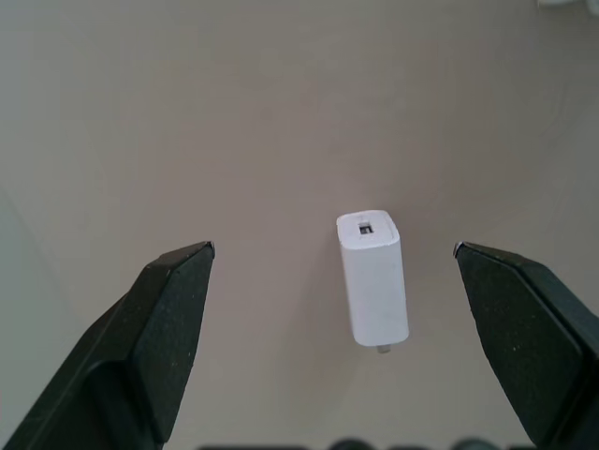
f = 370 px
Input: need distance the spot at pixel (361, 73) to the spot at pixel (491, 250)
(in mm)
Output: 100
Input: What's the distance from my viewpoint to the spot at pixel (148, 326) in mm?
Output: 63
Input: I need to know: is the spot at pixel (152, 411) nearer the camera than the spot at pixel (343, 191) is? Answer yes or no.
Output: yes
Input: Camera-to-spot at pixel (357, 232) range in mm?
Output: 153
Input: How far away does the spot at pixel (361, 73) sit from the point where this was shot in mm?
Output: 159
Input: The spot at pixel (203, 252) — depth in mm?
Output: 96
